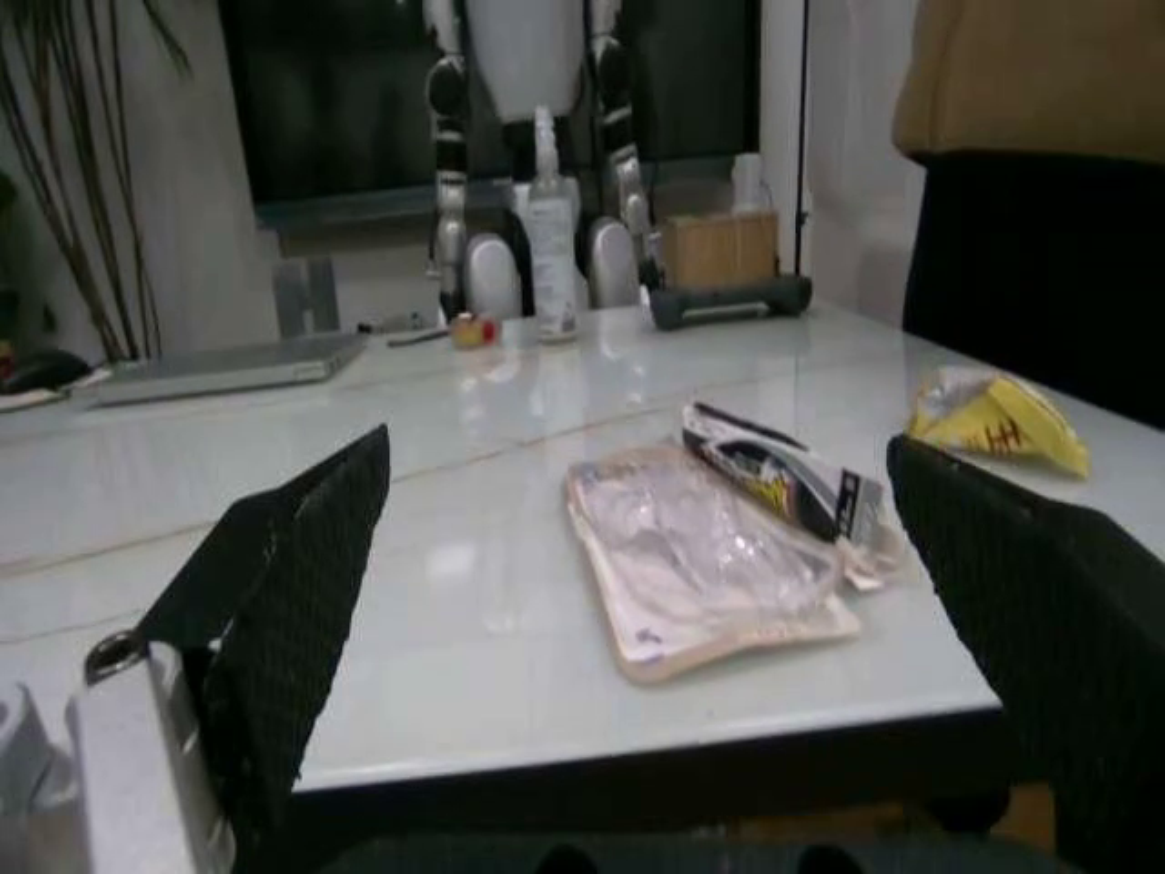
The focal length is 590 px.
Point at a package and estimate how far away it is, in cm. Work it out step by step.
Location: (710, 554)
Edges: (594, 579), (795, 529)
Size in the image = √((795 - 594)² + (579 - 529)²) = 207 px
True size ≈ 11.2 cm
Depth = focal length × true size / size in the image = 590 × 11.2 / 207 = 31.9 cm
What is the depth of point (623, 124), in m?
1.064
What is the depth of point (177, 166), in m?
2.324
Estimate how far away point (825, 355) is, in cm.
61.6
